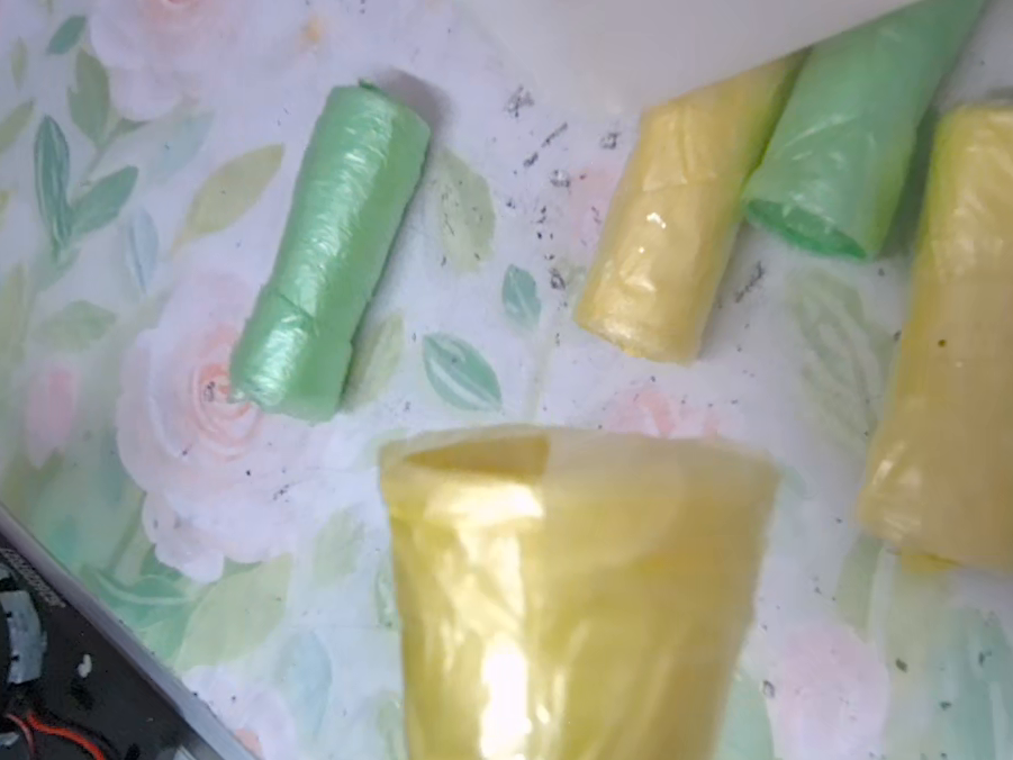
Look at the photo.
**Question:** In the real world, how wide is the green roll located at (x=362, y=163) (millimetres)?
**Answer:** Around 34 mm, I'd say.

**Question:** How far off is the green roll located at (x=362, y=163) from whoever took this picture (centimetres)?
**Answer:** Approximately 25.1 cm.

